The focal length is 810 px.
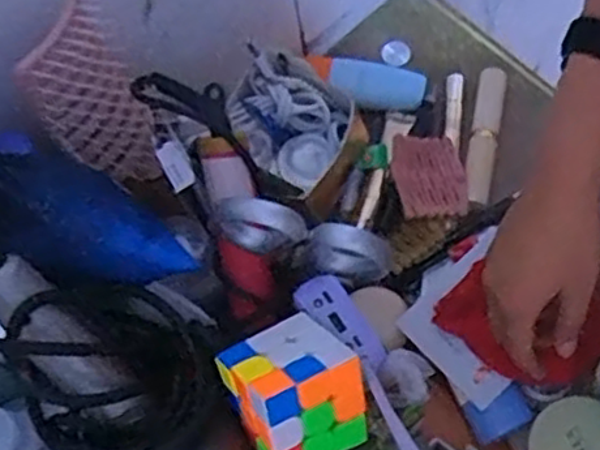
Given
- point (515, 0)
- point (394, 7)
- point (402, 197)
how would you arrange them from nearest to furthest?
point (402, 197) → point (394, 7) → point (515, 0)

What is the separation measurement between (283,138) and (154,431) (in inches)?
9.31

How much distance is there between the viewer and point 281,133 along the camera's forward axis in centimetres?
58.6

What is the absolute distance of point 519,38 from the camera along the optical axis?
3.420ft

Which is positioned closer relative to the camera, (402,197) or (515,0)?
(402,197)

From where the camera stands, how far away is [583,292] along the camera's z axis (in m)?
0.478

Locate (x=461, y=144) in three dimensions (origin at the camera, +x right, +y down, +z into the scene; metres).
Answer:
(0.132, -0.066, 0.651)

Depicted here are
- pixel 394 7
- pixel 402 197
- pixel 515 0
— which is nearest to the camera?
pixel 402 197

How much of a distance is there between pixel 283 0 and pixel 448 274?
9.65 inches

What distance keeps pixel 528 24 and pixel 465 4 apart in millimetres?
196

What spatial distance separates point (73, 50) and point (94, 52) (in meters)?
0.023

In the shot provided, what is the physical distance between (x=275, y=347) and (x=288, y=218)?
7.6 cm

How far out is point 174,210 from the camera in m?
0.550

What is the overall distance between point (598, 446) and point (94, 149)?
0.379 meters

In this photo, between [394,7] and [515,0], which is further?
[515,0]

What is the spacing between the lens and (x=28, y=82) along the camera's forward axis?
1.508 ft

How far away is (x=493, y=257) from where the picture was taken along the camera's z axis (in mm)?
497

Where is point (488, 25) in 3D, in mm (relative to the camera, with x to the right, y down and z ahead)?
(226, -237, 953)

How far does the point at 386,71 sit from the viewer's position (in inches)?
26.76

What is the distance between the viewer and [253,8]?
623 mm

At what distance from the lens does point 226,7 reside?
600 mm

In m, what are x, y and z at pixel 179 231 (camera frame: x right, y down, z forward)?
(-0.074, 0.005, 0.536)
